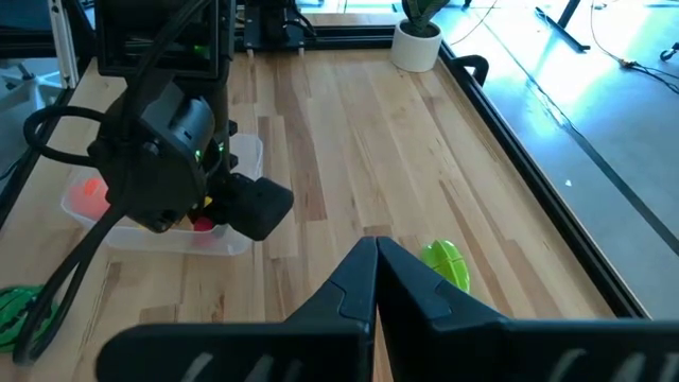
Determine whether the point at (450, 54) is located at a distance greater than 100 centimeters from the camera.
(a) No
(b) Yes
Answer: (a)
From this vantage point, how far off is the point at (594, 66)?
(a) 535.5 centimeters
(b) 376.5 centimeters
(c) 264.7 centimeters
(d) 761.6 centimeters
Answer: (c)
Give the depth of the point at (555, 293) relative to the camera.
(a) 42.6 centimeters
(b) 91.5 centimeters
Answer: (a)
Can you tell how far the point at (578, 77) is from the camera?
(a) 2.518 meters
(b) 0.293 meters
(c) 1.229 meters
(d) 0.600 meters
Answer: (a)
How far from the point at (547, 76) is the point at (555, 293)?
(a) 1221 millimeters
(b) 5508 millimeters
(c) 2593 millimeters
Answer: (c)
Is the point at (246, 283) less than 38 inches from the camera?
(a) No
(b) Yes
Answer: (b)
